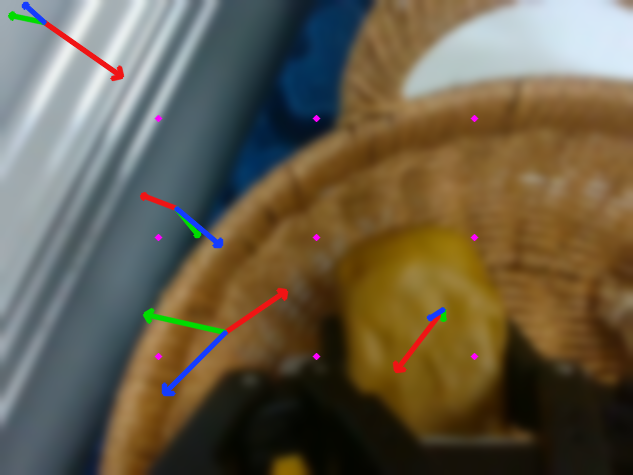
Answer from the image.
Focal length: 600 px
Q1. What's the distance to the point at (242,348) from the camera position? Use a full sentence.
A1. The z-distance from the camera to the point at (242,348) is 22.7 cm.

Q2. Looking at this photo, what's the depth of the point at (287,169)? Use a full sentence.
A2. The distance between the lens and the point at (287,169) is 20.6 cm.

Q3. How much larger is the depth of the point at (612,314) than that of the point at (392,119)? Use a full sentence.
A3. Measured from the camera, the point at (612,314) sits behind the point at (392,119) by 4.3 cm.

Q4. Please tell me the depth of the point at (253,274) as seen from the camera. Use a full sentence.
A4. The point at (253,274) appears at a camera distance of 22.3 cm.

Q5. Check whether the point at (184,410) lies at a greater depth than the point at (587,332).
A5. no

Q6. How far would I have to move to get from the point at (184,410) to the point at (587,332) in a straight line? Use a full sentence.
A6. The vector from the point at (184,410) to the point at (587,332) has a length of 16.5 cm.

